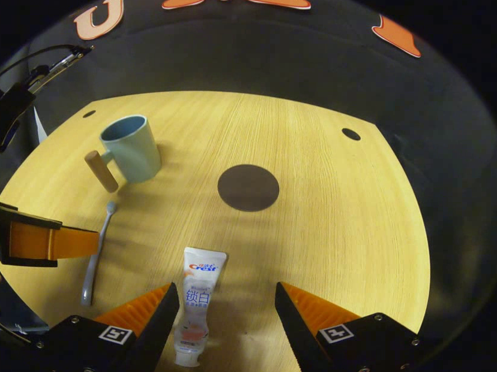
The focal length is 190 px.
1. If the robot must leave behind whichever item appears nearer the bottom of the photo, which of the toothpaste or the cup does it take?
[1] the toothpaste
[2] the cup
2
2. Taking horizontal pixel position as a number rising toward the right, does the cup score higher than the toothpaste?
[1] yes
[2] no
2
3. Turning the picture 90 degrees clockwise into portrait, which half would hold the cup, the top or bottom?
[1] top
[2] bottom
1
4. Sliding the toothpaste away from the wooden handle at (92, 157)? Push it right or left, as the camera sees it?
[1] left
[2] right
2
